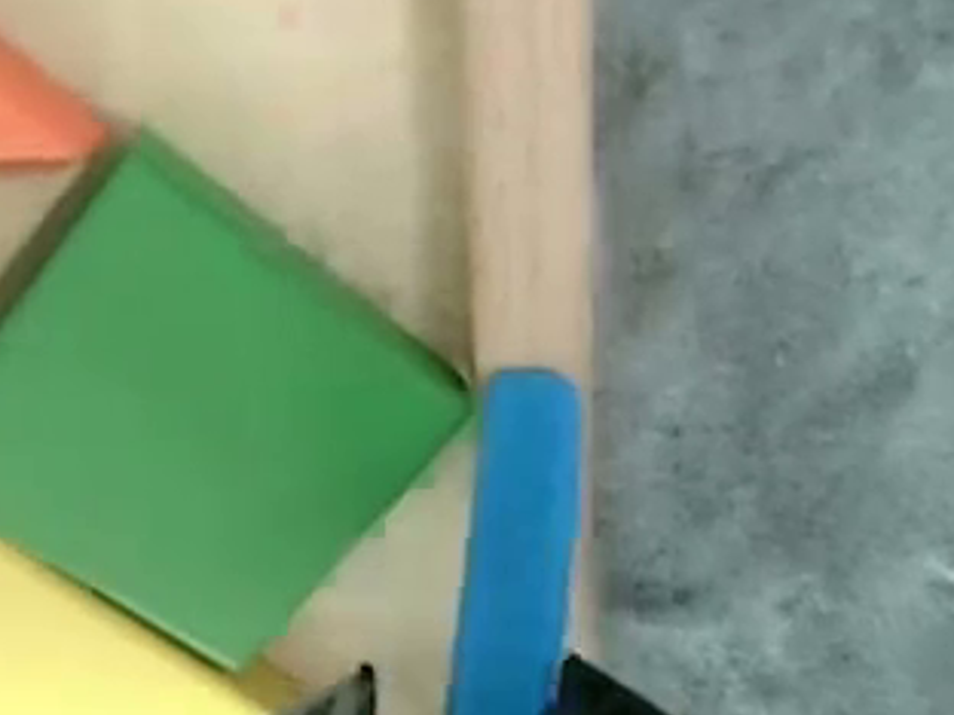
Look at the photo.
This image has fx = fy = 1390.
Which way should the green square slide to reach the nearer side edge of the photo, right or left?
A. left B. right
A. left
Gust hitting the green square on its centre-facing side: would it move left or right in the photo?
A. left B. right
A. left
